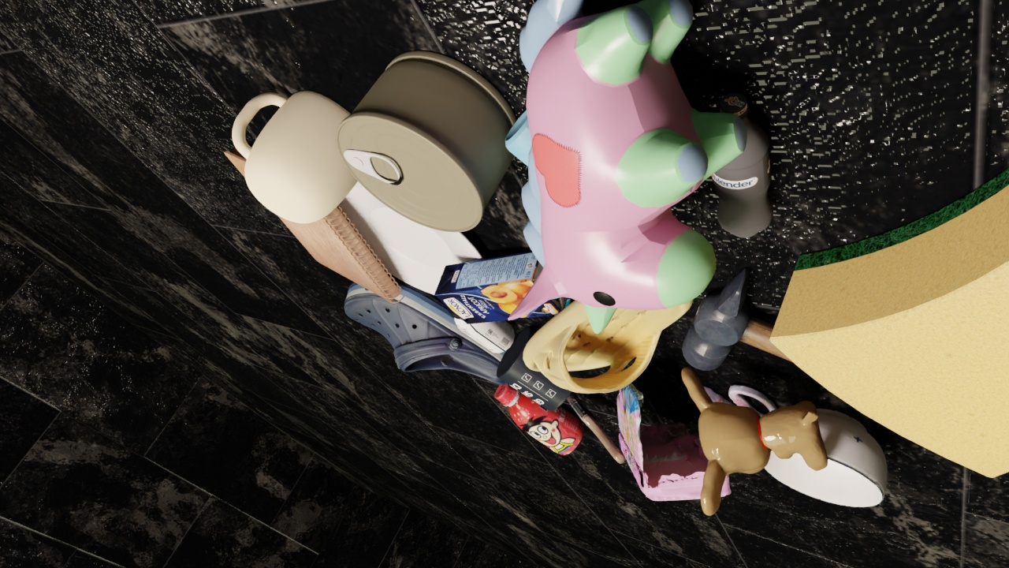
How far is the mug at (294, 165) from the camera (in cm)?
67.1
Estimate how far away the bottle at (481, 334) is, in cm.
84.7
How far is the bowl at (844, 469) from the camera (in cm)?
70.7
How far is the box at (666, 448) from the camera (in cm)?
79.2
